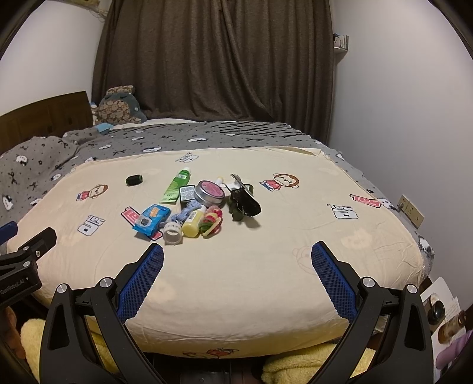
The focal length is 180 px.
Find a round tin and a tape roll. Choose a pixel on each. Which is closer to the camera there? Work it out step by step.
Round tin: at (210, 192), depth ≈ 39.0 cm
Tape roll: at (172, 233), depth ≈ 29.5 cm
Depths: 29.5 < 39.0
Closer to the camera: tape roll
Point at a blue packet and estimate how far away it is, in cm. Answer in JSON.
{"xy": [152, 217], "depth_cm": 33.2}
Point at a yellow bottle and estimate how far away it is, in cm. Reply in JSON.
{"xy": [193, 223], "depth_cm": 31.8}
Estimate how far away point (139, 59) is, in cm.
125.9
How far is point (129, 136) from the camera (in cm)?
102.5
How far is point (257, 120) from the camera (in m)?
1.61
